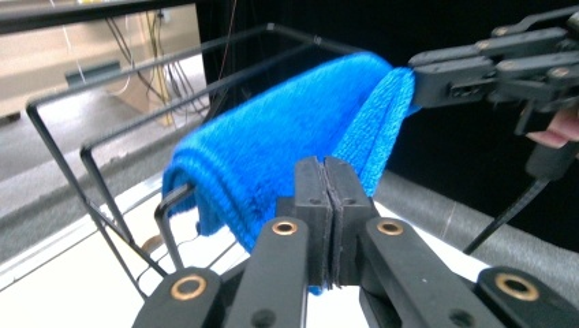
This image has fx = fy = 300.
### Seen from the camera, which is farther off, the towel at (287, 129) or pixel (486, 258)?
pixel (486, 258)

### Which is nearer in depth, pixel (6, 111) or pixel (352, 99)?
Pixel (352, 99) is nearer.

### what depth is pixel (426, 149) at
Looks like 1271 mm.

